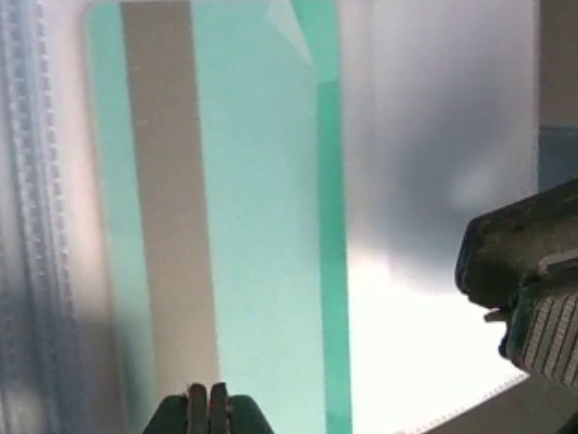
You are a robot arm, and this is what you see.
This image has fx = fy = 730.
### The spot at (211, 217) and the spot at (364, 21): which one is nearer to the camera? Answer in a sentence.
Of the spot at (211, 217) and the spot at (364, 21), the camera is closer to the spot at (211, 217).

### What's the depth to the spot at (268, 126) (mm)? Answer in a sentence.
Seen from the camera, the spot at (268, 126) lies at a depth of 114 millimetres.

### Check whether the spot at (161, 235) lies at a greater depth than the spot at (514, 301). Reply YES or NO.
NO

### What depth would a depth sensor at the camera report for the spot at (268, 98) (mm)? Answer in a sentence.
The camera's distance to the spot at (268, 98) comes out to 113 millimetres.

